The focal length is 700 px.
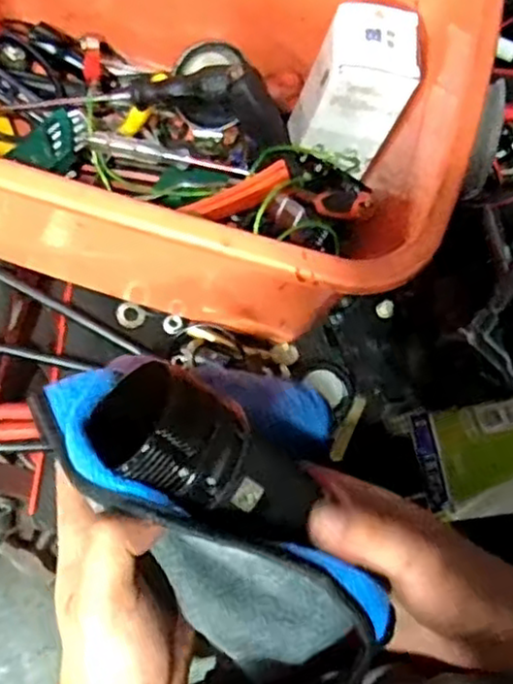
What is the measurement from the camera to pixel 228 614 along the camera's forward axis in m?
0.314

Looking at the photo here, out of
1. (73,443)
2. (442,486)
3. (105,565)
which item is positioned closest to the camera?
(105,565)

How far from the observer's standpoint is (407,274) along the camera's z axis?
1.248 ft

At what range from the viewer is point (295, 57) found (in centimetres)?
56.6

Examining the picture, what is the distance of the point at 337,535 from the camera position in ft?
1.031

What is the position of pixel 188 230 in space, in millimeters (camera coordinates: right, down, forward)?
(-36, -57, 364)

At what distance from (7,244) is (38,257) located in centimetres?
2.7

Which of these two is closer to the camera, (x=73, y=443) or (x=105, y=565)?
(x=105, y=565)

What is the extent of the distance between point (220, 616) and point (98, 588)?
0.212ft

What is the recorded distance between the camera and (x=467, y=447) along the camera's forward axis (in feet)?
1.599

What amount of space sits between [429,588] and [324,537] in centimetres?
5.5

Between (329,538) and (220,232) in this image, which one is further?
(220,232)

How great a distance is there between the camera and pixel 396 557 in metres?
0.320

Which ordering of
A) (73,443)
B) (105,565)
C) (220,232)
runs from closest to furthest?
(105,565) → (73,443) → (220,232)

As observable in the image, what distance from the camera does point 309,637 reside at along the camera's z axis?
32.0 centimetres

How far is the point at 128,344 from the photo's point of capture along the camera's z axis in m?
0.547

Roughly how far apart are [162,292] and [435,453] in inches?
9.57

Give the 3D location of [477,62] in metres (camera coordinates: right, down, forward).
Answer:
(0.122, -0.156, 0.423)

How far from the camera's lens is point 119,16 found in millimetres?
584

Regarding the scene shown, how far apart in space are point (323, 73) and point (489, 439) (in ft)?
0.910

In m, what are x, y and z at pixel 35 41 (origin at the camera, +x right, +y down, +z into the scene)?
(-0.182, -0.245, 0.570)

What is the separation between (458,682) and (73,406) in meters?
0.227

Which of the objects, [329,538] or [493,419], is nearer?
[329,538]
